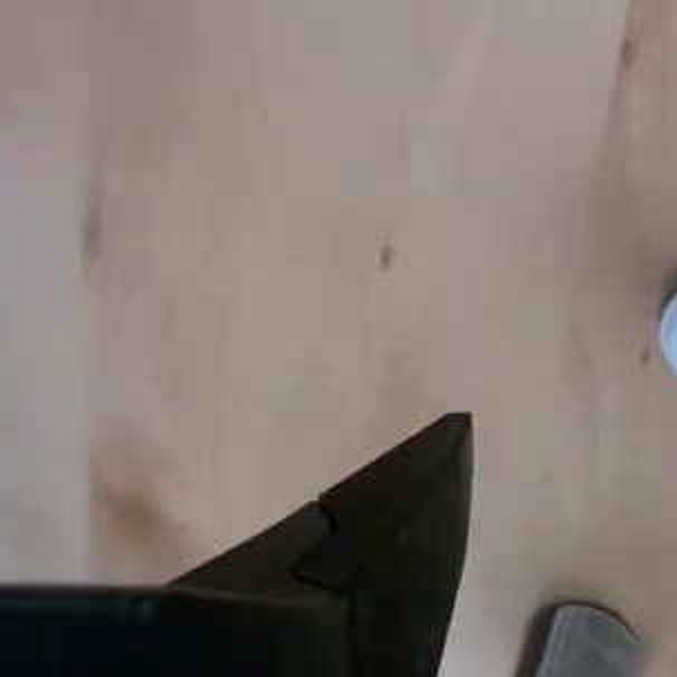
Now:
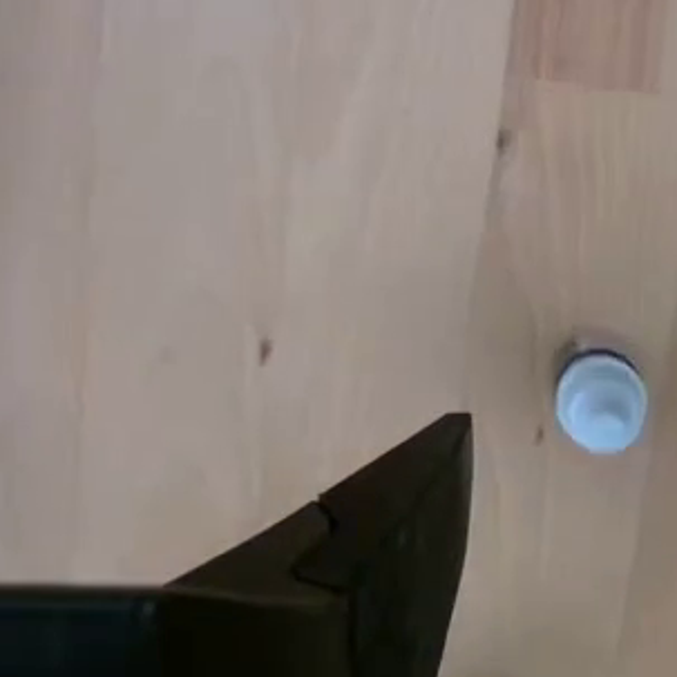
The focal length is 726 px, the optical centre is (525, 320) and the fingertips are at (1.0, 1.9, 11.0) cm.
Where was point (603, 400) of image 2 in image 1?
out of view
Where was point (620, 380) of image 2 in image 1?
out of view
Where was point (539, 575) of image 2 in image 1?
[637, 489]
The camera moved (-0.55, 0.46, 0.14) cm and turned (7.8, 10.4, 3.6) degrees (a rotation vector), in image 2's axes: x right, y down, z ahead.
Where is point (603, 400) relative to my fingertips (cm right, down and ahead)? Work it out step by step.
In image 1: out of view, so can't triangulate
Depth ≈ 14.5 cm
Right of the camera = (x − centre x) × depth / focal length = (603 − 525) × 14.5 / 726 = 1.6 cm
Down from the camera = (y − centre y) × depth / focal length = (400 − 320) × 14.5 / 726 = 1.6 cm
Offset = (right, down, depth) − fingertips = (1.6, 1.6, 14.5) − (1.0, 1.9, 11.0) = (0.6, -0.3, 3.5) cm
If I closed now, would that point be between the fingertips? no
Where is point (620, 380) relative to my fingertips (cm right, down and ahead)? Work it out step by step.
In image 1: out of view, so can't triangulate
Depth ≈ 14.7 cm
Right of the camera = (x − centre x) × depth / focal length = (620 − 525) × 14.7 / 726 = 1.9 cm
Down from the camera = (y − centre y) × depth / focal length = (380 − 320) × 14.7 / 726 = 1.2 cm
Offset = (right, down, depth) − fingertips = (1.9, 1.2, 14.7) − (1.0, 1.9, 11.0) = (0.9, -0.7, 3.7) cm
If I closed now, would that point be between the fingertips? no
